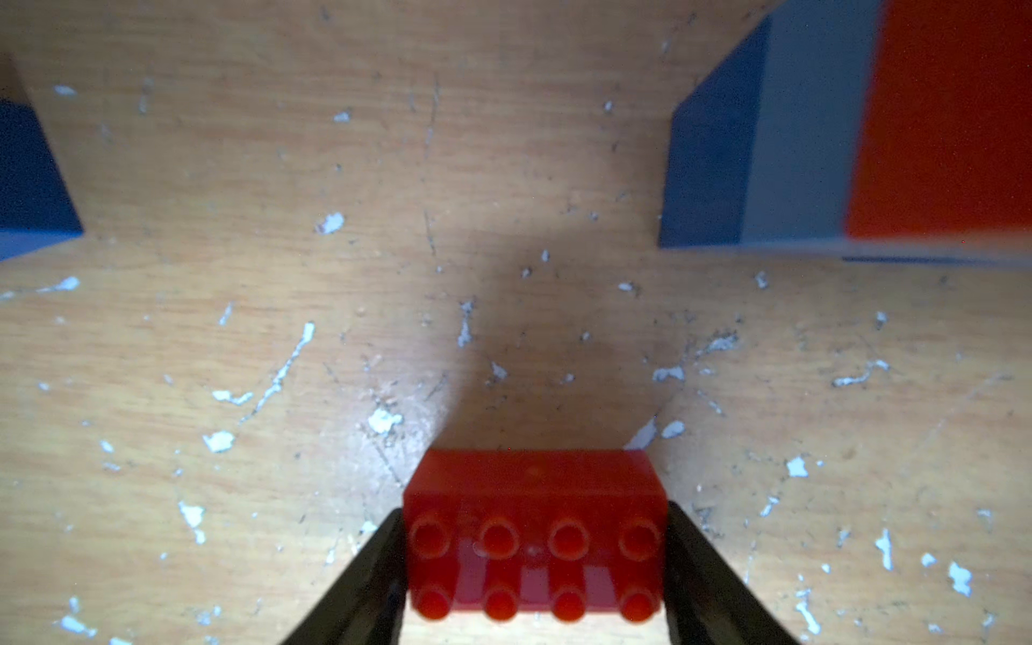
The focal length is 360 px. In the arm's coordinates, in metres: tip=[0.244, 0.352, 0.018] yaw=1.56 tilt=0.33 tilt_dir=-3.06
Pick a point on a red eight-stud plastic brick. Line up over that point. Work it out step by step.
Red eight-stud plastic brick: at (536, 484)
Going straight down, the gripper lands at: (524, 526)
Error right in the image ≈ 0.003 m
Error up in the image ≈ 0.017 m
Image right, in the arm's axes = (cos(yaw), sin(yaw)) = (cos(1.56), sin(1.56)) = (0.011, 1.000)
Image up, in the arm's axes = (-sin(yaw), cos(yaw)) = (-1.000, 0.011)
Move = error right × image right + error up × image up = 0.003 × (0.011, 1.000) + 0.017 × (-1.000, 0.011) = (-0.017, 0.003) m
New position = tip + move = (0.244, 0.352) + (-0.017, 0.003) = (0.227, 0.355) m
Length of the move = √((-0.017)² + 0.003²) = 0.017 m
Lined up to begin with (within 0.02 m)? 0.017 < 0.02, so yes
